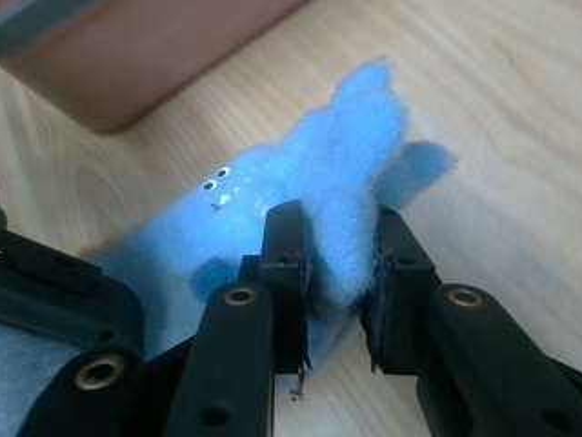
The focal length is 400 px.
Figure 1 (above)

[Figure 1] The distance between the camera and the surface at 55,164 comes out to 9.9 in.
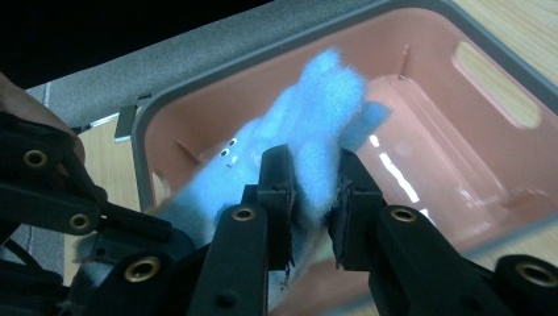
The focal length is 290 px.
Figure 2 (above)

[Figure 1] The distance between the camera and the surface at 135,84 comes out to 8.9 in.
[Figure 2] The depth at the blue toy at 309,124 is 3.9 in.
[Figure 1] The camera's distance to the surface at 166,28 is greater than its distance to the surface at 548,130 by 1.3 in.
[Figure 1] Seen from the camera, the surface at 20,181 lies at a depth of 10.0 in.
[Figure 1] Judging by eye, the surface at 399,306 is 2.9 in from the camera.
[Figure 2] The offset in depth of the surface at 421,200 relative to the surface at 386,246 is 6.8 in.
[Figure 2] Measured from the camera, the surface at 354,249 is 3.1 in away.
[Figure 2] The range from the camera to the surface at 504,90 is 7.9 in.
